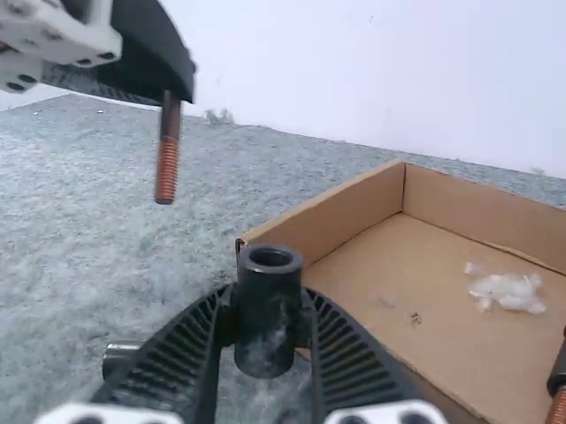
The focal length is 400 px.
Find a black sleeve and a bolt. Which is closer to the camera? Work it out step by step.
Black sleeve: at (266, 305), depth ≈ 10.4 cm
Bolt: at (166, 140), depth ≈ 17.1 cm
Depths: 10.4 < 17.1
Closer to the camera: black sleeve
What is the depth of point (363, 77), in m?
0.421
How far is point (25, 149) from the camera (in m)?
0.430
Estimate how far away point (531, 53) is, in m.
0.345
